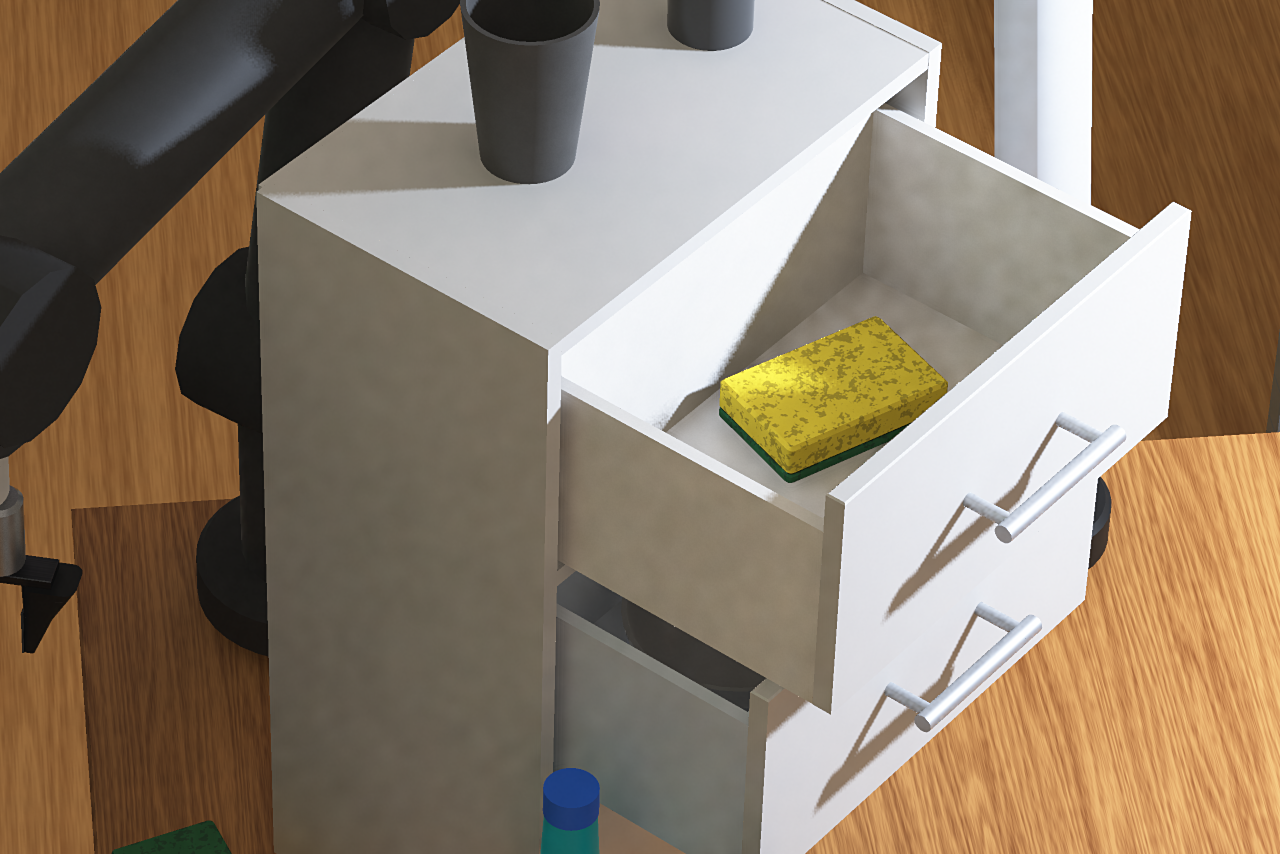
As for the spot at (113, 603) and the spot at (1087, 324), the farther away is the spot at (113, 603).
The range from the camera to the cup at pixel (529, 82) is 2.83 m.
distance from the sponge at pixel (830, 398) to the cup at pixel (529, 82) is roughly 0.26 m
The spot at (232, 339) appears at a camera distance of 3.21 m.
